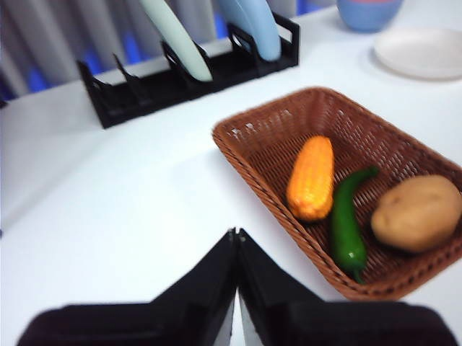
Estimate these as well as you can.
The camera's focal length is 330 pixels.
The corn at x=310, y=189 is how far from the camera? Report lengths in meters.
Looks like 0.337 meters.
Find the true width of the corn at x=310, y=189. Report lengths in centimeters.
Around 4.5 centimeters across.
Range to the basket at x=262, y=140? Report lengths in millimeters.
Close to 476 millimeters.
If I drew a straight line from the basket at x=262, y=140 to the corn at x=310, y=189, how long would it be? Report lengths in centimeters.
Approximately 15.8 centimeters.
